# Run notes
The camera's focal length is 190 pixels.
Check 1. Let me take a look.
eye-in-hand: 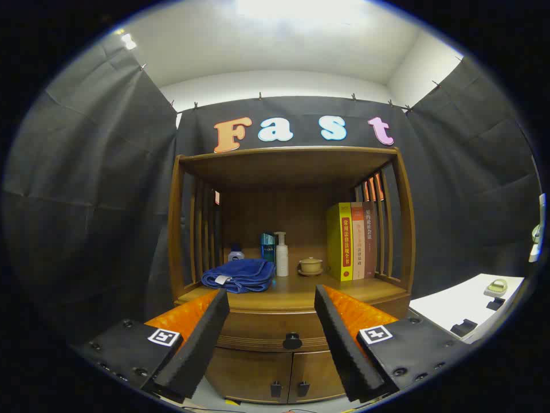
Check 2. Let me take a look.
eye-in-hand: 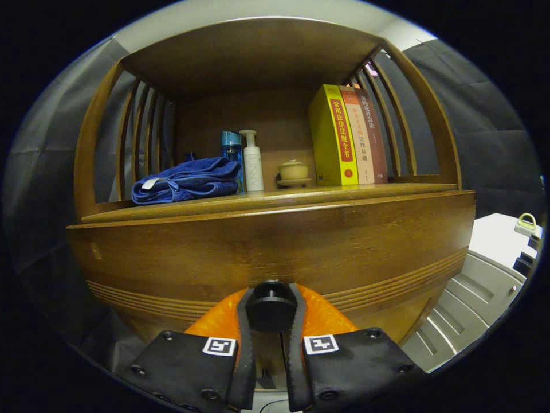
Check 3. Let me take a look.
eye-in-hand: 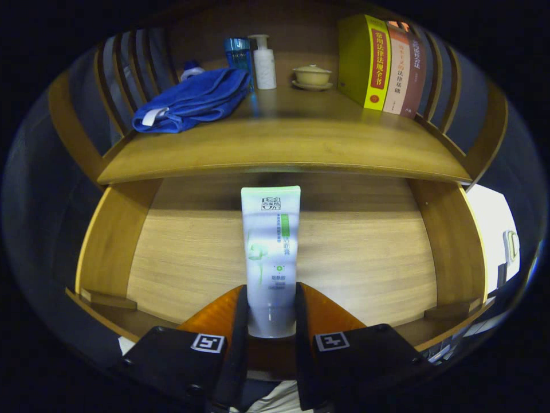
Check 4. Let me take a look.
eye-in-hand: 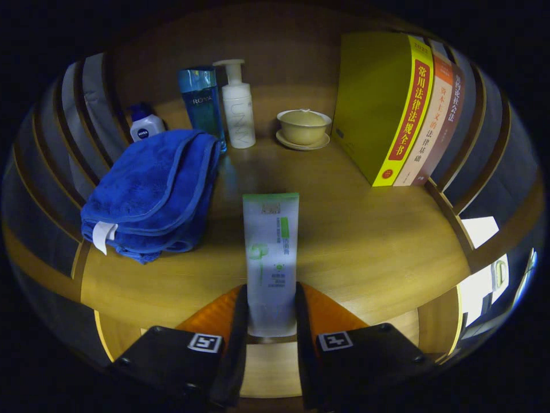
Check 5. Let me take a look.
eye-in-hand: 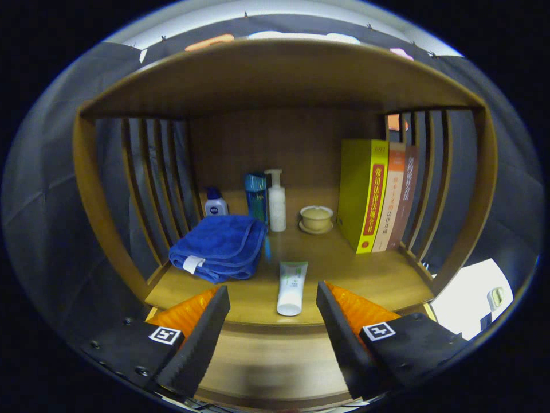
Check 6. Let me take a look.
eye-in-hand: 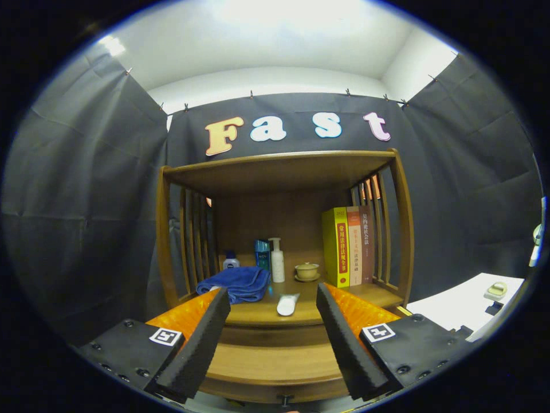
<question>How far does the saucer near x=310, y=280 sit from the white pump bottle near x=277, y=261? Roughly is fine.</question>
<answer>14 cm</answer>
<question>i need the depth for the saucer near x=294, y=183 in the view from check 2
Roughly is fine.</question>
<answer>46 cm</answer>
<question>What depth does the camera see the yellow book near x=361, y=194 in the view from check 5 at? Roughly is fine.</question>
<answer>36 cm</answer>
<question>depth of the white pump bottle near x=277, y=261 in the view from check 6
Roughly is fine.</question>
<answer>65 cm</answer>
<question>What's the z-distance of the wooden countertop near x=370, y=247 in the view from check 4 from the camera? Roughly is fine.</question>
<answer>18 cm</answer>
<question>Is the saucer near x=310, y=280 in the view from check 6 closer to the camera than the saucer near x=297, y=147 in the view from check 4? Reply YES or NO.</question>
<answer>NO</answer>
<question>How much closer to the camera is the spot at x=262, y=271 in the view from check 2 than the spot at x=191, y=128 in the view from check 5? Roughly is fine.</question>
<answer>30 cm</answer>
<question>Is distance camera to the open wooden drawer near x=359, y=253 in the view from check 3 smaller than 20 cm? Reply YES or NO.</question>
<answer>NO</answer>
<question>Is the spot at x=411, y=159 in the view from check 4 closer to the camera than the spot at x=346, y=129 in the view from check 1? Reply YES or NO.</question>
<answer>YES</answer>
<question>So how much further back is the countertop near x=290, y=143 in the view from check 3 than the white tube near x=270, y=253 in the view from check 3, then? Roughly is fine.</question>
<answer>7 cm</answer>
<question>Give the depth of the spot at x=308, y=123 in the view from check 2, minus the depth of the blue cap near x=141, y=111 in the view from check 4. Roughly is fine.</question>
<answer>29 cm</answer>
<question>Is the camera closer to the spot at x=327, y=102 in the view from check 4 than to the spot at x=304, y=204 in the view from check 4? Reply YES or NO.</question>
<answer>NO</answer>
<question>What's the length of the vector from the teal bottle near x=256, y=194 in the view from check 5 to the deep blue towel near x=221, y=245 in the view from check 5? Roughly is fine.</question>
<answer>18 cm</answer>
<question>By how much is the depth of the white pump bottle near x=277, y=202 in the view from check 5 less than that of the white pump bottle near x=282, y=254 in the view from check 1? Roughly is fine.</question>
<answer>18 cm</answer>
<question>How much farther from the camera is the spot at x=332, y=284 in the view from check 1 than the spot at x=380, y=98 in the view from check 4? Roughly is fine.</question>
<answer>33 cm</answer>
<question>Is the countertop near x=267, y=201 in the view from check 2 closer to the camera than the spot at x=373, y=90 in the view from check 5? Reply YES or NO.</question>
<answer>YES</answer>
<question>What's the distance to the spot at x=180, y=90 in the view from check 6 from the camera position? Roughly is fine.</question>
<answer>144 cm</answer>
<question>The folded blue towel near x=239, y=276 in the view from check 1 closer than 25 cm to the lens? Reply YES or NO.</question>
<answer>NO</answer>
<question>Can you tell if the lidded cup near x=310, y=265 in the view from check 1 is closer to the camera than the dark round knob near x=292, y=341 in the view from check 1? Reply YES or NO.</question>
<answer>NO</answer>
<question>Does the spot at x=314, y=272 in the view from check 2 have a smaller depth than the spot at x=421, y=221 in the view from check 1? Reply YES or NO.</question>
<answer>YES</answer>
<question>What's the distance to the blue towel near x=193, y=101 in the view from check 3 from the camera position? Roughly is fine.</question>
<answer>20 cm</answer>
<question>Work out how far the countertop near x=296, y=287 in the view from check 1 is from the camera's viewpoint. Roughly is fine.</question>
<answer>50 cm</answer>
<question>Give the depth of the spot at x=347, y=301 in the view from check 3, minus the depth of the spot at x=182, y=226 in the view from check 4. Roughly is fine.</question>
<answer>5 cm</answer>
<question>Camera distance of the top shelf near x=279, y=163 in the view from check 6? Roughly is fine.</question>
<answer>42 cm</answer>
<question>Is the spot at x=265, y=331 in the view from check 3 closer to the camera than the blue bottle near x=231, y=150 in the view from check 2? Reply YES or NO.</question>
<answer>YES</answer>
